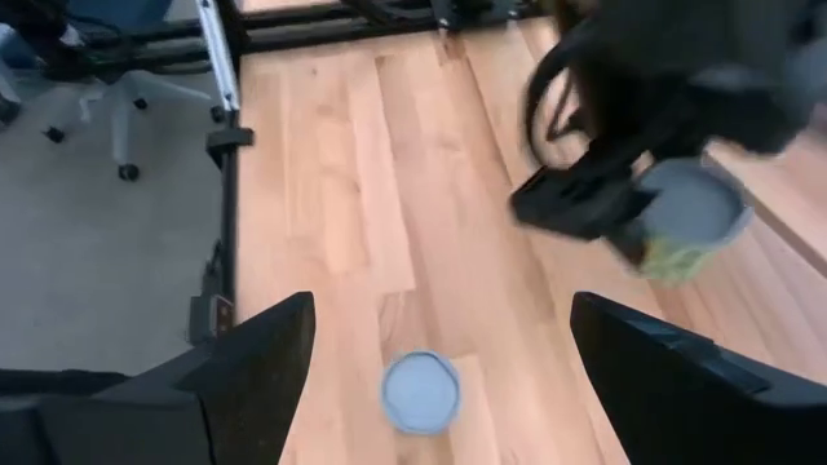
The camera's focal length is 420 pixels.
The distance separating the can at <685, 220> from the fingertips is 21 cm.
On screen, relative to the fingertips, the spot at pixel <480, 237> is higher.
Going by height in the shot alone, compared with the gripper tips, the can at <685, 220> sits higher.
